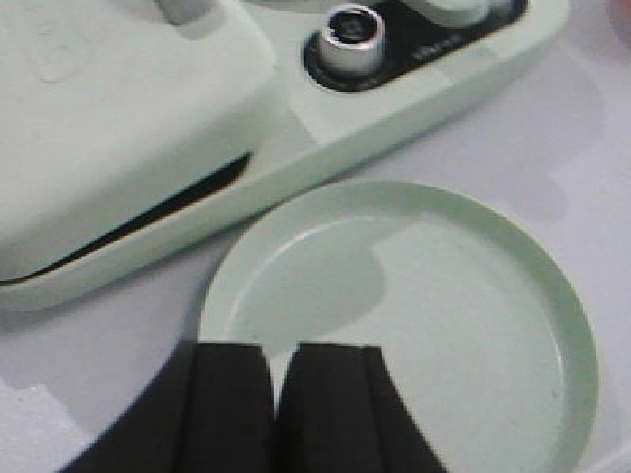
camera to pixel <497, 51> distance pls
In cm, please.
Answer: Pixel <497, 51> sits about 40.9 centimeters away.
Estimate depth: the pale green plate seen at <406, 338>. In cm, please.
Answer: Close to 38.2 centimeters.
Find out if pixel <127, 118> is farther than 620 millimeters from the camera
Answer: no
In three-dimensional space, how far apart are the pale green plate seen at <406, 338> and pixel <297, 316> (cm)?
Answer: roughly 5.4 centimeters
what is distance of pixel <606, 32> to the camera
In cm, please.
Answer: Roughly 50.2 centimeters.
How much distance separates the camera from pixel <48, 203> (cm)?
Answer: 31.0 centimeters.
